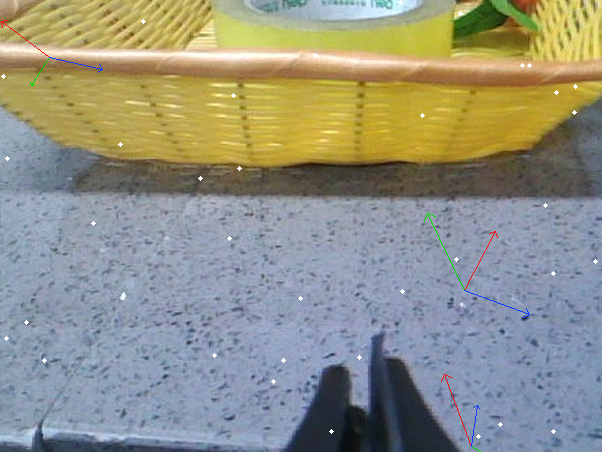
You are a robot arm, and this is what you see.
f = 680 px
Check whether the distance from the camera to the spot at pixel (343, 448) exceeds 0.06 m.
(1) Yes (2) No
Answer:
1
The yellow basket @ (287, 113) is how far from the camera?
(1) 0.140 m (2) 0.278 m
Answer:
2
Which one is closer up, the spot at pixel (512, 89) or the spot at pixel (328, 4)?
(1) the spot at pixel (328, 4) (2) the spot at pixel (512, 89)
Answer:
2
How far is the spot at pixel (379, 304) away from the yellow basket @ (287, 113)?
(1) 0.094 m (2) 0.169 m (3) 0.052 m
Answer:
1
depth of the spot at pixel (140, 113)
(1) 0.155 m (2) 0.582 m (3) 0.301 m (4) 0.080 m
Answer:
3
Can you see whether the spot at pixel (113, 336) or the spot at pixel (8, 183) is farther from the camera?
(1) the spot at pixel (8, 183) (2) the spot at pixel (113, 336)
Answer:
1
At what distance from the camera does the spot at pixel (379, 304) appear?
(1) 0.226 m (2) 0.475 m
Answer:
1
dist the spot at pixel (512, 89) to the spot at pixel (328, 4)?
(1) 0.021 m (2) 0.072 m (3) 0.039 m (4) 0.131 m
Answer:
4
